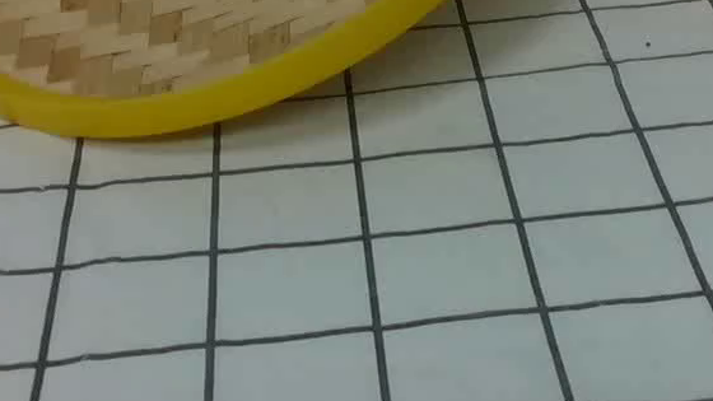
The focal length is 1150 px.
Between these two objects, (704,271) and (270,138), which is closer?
(704,271)

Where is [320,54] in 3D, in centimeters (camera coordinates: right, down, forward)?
(-1.1, -4.7, 36.9)

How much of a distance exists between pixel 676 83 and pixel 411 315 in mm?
148

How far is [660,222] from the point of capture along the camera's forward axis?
347 millimetres

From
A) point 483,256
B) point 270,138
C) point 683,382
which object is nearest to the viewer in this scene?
point 683,382

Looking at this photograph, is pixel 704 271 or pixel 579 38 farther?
pixel 579 38

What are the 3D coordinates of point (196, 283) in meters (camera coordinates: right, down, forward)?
(-0.046, 0.024, 0.334)

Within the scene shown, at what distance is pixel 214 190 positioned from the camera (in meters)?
0.367

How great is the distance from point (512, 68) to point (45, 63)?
0.165 m

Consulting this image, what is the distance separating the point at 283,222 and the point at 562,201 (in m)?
0.087

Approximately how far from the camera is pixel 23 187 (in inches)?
14.64

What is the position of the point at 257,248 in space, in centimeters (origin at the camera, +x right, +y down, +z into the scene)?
(-3.0, 1.5, 34.5)

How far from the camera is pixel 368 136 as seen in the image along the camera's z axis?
386 mm

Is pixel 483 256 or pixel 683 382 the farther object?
pixel 483 256

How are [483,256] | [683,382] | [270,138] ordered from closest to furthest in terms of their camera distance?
[683,382] → [483,256] → [270,138]

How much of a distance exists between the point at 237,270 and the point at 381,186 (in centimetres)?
5.7

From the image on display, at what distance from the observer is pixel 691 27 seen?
433 millimetres

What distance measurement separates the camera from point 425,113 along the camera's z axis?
1.297 feet

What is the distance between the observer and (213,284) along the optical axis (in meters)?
0.334

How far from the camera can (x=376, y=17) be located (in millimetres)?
370

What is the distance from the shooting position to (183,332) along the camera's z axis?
0.319 m

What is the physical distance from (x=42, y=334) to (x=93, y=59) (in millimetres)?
125

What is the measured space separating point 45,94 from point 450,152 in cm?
13.6
